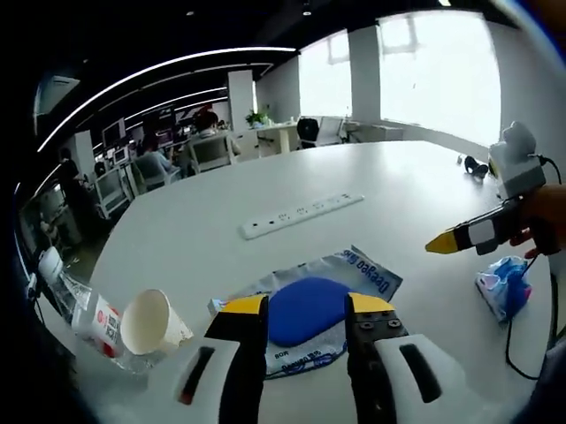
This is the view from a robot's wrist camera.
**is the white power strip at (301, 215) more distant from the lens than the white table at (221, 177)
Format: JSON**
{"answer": false}

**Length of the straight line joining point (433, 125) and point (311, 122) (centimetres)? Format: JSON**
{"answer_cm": 158.8}

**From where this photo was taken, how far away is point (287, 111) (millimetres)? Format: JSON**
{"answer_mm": 4499}

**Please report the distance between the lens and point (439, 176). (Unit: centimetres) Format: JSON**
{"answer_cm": 58.6}

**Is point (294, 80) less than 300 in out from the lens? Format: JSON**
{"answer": true}

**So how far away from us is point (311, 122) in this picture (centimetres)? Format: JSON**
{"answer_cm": 214.2}

